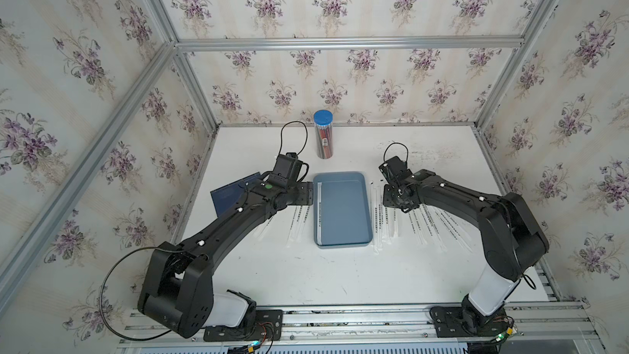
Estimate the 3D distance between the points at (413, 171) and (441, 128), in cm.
29.8
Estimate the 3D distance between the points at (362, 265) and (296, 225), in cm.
24.6
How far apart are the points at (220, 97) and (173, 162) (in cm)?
32.9
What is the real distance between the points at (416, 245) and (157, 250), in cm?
71.6
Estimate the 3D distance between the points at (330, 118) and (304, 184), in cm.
30.4
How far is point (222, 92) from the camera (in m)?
1.142
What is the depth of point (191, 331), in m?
0.428
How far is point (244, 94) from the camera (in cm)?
114.8
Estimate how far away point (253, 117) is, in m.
1.242
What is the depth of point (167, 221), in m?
0.942
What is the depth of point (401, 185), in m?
0.700
